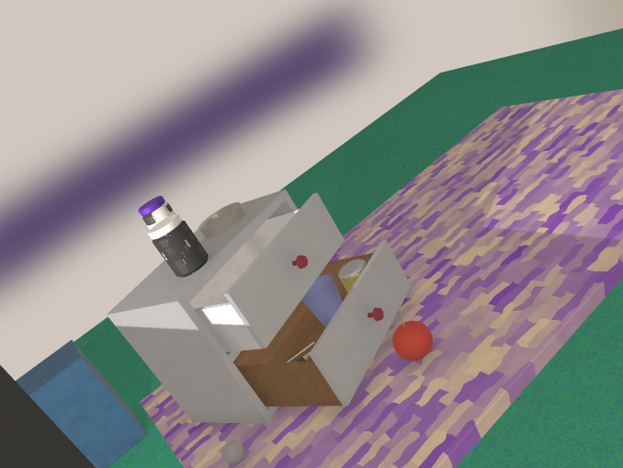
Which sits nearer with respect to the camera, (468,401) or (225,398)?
(468,401)

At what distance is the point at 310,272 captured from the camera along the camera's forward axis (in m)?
1.201

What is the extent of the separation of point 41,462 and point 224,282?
0.502 m

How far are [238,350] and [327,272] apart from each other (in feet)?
1.142

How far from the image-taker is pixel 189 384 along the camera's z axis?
1226 millimetres

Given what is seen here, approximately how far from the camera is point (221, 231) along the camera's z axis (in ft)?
4.263

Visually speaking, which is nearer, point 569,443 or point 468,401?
point 468,401

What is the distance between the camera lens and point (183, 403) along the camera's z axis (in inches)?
50.78

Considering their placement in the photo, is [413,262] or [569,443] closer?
[413,262]

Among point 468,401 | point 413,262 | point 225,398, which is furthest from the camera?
point 413,262

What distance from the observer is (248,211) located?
4.421 ft

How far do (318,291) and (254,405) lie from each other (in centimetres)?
31.6

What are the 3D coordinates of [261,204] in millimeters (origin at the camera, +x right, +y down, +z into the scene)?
(-115, -68, 1338)

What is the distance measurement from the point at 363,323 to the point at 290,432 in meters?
0.251

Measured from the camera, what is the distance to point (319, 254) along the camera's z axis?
123.5 centimetres

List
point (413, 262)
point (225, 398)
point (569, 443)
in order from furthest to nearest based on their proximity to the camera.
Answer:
point (569, 443)
point (413, 262)
point (225, 398)

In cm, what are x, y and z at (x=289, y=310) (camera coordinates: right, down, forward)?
(-4.2, 15.0, 113.4)

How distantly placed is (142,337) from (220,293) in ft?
0.674

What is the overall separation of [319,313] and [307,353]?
0.091 meters

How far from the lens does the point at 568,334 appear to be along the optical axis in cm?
97.5

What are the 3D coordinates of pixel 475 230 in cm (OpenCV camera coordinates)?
(40.4, -0.9, 140.8)

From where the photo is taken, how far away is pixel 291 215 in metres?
1.332

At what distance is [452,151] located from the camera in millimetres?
1958
